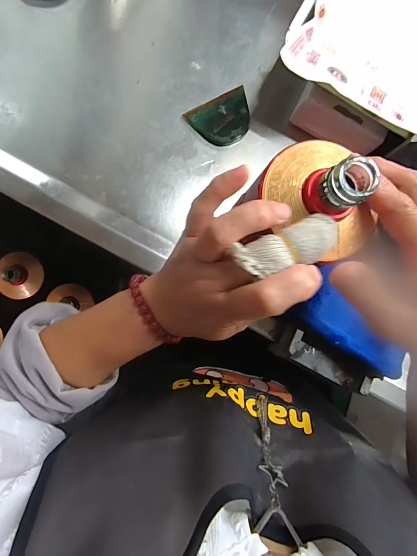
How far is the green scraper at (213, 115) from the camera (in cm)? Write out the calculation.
Edge pixels: (183, 120), (244, 90)
Physical span: about 8.4 cm
Span in pixels = sqrt((244 - 183)^2 + (120 - 90)^2) = 68 px
Focal length: about 310 px
Depth = focal length * physical span / span in pixels = 310 * 8.4 / 68 = 38.3 cm
